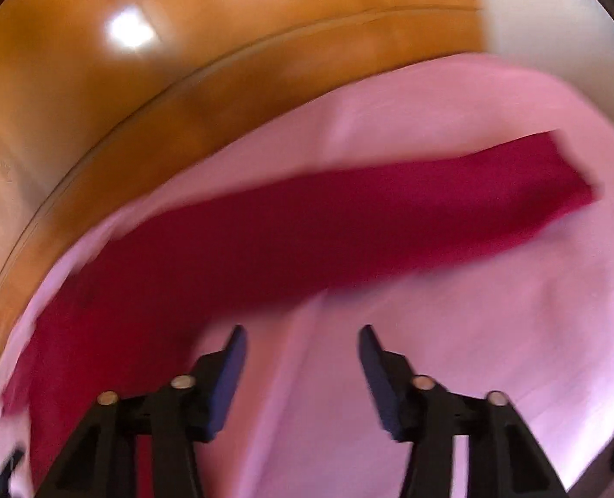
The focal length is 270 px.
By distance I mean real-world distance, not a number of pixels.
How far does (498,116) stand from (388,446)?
14.54 inches

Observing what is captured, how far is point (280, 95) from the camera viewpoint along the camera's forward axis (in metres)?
0.386

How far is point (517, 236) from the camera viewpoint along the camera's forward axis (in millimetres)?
160

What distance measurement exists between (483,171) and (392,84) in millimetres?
221

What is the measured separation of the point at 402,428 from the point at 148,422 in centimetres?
7.7

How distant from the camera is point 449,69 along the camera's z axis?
0.327 m

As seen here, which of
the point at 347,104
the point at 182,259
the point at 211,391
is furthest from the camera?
the point at 347,104

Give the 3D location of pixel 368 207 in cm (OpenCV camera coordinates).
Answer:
(5.1, -3.4, 21.3)

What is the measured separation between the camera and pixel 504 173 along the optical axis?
187mm

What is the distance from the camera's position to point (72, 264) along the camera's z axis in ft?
1.247

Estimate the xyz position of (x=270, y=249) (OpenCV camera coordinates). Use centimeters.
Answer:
(-3.1, 0.1, 22.4)

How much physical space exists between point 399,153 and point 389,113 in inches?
3.24

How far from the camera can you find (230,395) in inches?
3.29

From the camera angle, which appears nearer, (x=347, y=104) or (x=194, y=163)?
(x=347, y=104)

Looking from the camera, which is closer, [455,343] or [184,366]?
[455,343]

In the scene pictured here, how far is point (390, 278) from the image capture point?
0.181 metres

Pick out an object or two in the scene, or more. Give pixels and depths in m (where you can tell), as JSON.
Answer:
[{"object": "white wall", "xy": [560, 42]}, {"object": "sheet", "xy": [452, 344], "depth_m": 0.146}]

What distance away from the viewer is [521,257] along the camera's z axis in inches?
6.08
